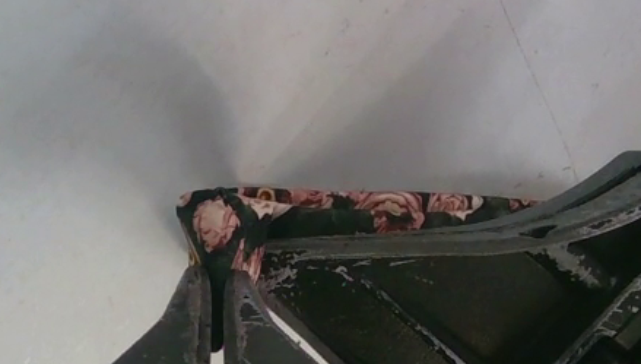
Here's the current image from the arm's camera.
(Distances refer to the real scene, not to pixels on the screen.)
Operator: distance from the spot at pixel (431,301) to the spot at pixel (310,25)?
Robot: 8.5 cm or so.
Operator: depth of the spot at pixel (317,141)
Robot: I'd estimate 20.1 cm.
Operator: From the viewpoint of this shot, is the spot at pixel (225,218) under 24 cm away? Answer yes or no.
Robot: yes
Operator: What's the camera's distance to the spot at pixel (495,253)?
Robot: 16.5 cm.
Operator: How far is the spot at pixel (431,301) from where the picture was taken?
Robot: Somewhere near 16.9 cm.
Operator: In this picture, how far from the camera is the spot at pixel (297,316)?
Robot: I'd say 17.3 cm.
